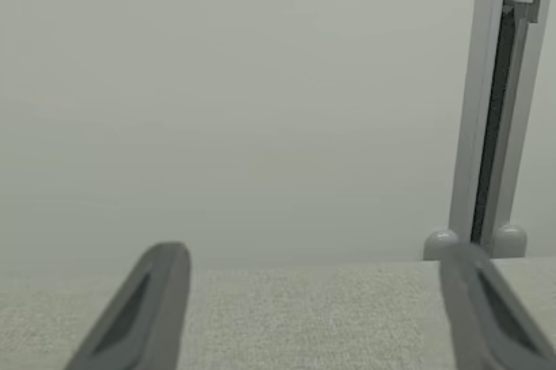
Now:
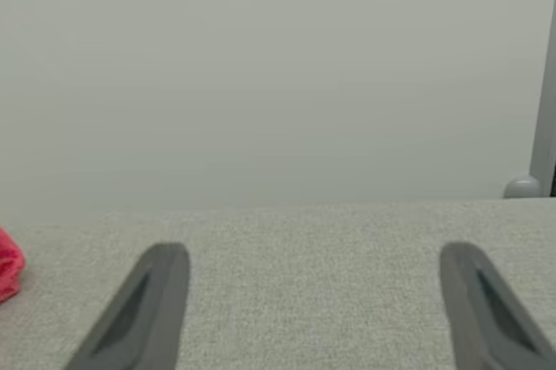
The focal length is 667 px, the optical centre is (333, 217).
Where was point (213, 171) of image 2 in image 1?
[127, 229]
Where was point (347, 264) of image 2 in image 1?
[257, 341]
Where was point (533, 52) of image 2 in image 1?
[448, 111]
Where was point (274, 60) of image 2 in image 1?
[191, 117]
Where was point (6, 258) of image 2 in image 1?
out of view
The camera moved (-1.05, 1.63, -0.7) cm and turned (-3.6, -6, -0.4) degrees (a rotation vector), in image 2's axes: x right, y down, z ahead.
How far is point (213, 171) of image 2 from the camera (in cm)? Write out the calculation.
Same point in image 1: (127, 229)
Lens distortion: small
With the camera's turn undone = (127, 229) rotated by (3.6, 6, 0.4) degrees = (201, 186)
Shift in y = 186 - 171 = 15 px
Pixels from centre = 186 - 217 = -31 px
Depth = (focal length * move down - pixels from centre * move ahead) / shift = (667 * 1.63 - (-31) * (-0.7)) / 15 = (1087.21 - 21.7) / 15 = 1065.51 / 15 = 71.0 cm
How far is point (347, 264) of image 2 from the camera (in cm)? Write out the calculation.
Same point in image 1: (257, 341)
Lens distortion: small
With the camera's turn undone = (257, 341) rotated by (3.6, 6, 0.4) degrees = (327, 297)
Shift in y = 297 - 264 = 33 px
Pixels from centre = 297 - 217 = 80 px
Depth = (focal length * move down - pixels from centre * move ahead) / shift = (667 * 1.63 - 80 * (-0.7)) / 33 = (1087.21 - (-56)) / 33 = 1143.21 / 33 = 34.6 cm
